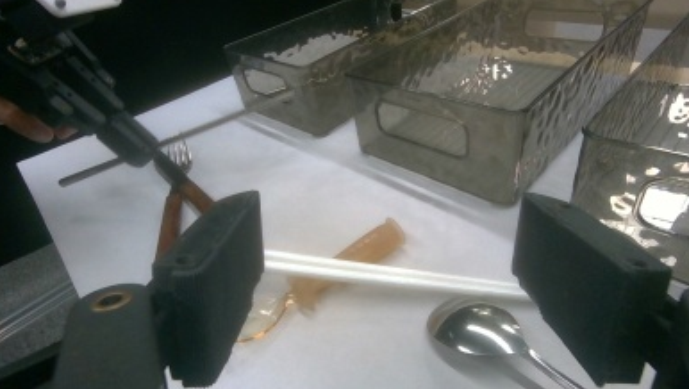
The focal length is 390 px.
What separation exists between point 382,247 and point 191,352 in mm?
189

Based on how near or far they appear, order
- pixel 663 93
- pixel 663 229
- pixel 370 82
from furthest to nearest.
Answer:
pixel 663 93
pixel 370 82
pixel 663 229

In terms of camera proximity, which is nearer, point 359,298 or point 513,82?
point 359,298

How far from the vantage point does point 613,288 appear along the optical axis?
0.219 ft

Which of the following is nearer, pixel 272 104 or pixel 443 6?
pixel 272 104

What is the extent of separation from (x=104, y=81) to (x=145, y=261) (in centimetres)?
15.0

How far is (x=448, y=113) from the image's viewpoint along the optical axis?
25.8 cm

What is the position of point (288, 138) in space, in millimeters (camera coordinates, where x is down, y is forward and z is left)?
(-59, 409, 59)

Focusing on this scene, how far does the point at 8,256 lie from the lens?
49.57 inches

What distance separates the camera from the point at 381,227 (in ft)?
0.849

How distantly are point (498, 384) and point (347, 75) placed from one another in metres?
0.240

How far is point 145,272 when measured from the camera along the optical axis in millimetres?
285

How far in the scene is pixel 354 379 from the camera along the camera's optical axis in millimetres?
196

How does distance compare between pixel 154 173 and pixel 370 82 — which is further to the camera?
pixel 154 173

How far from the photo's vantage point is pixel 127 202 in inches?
14.29

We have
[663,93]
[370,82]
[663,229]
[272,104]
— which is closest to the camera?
[663,229]

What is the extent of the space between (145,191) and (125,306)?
1.147 feet

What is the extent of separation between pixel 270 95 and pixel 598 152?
31.9 centimetres

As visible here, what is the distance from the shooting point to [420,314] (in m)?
0.219

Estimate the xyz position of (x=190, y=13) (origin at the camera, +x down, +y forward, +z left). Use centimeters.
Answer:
(-53.1, 113.3, 45.1)

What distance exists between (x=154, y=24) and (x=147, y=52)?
8.4 centimetres

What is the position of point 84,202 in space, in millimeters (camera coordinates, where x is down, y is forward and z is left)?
(8, 375, 249)

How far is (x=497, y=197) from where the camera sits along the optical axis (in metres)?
0.271
